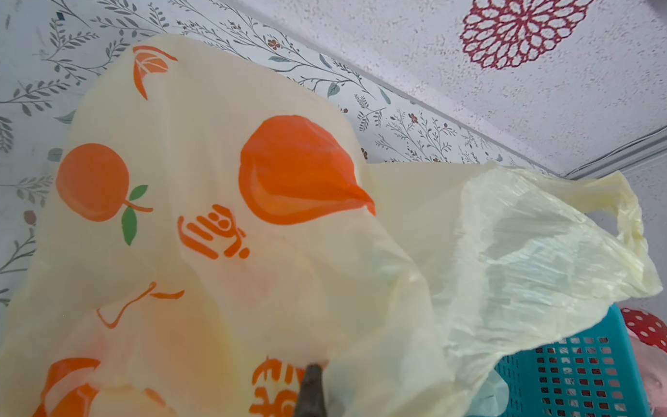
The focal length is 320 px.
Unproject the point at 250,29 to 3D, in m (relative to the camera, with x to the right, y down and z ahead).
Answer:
(-0.105, -0.212, 0.400)

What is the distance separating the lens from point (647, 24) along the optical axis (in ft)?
1.527

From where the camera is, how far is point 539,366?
42.0 centimetres

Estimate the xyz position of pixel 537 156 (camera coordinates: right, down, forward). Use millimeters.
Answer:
(465, -112, 735)

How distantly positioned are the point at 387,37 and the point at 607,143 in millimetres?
558

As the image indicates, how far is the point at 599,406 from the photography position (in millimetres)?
362

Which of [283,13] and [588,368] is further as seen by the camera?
[283,13]

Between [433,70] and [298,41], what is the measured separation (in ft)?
0.769

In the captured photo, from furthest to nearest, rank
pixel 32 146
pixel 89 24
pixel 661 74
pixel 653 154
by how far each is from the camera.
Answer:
pixel 653 154 > pixel 661 74 > pixel 89 24 > pixel 32 146

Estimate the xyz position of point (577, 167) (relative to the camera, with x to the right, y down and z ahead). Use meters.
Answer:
(0.578, -0.092, 0.764)

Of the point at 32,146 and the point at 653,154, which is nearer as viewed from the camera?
the point at 32,146

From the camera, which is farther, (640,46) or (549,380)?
(640,46)

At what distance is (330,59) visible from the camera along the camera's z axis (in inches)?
18.16

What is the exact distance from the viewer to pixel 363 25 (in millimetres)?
472

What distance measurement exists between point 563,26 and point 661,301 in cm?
54.2

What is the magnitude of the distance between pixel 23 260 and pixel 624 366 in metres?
0.546

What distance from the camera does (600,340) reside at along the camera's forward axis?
1.248 ft

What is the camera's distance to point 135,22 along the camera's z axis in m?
0.319

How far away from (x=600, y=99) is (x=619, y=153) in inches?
7.78

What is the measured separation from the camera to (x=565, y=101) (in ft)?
1.952

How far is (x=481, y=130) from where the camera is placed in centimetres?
65.5

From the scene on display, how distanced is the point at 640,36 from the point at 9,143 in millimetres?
766

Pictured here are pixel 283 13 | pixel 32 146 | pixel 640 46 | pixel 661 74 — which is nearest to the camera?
pixel 32 146
